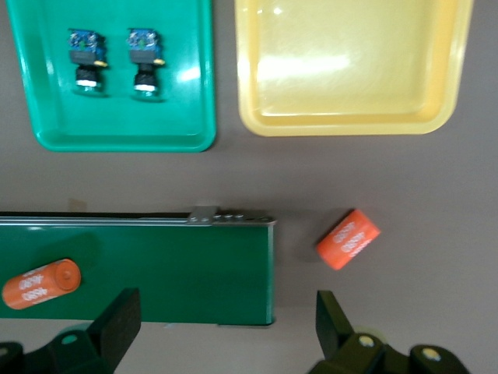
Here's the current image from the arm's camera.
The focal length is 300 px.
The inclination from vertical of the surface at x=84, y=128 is 89°.
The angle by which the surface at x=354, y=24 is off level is 1°.
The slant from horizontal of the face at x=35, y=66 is 66°.
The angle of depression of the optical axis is 74°.
